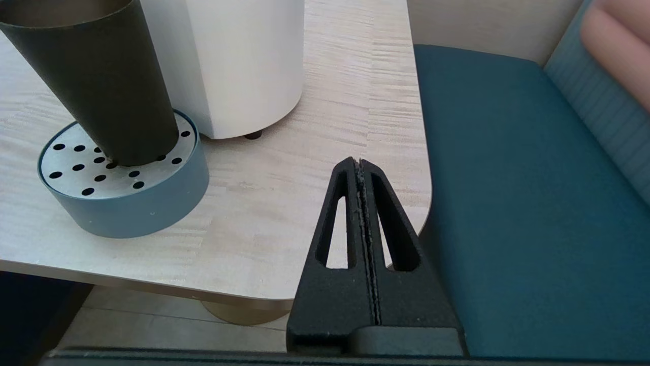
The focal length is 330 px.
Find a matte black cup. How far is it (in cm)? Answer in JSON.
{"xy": [79, 38], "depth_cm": 17.5}
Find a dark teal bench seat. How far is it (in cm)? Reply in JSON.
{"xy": [540, 211], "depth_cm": 63.4}
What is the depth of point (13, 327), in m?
0.786
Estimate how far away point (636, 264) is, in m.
0.565
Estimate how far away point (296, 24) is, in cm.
30.8
